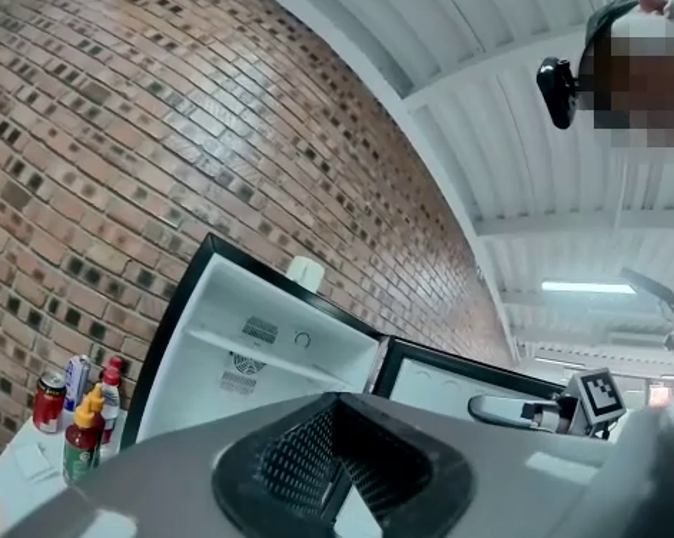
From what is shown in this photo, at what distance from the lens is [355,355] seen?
18.85 inches

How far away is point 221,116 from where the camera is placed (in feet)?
1.905

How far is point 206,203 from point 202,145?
190 millimetres

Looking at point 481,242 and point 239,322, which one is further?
point 481,242

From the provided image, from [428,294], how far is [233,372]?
1215 millimetres

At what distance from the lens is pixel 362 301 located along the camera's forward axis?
945 mm

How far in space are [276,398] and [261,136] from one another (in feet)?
2.727

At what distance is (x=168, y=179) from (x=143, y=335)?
43.0 cm

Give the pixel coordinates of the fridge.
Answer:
(259, 346)

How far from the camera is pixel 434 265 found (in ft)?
4.537

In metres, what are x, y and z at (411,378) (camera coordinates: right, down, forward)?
(0.153, 0.220, 0.392)

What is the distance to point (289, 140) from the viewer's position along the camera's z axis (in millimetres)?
739

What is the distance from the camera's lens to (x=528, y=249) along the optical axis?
2.087 metres

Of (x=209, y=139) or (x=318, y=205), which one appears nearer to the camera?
(x=209, y=139)

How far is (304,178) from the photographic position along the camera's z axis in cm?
77.4

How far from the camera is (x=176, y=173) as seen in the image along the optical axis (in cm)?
50.7

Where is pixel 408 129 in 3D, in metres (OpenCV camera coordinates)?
(0.464, -0.920, 1.272)

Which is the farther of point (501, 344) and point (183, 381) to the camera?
point (501, 344)
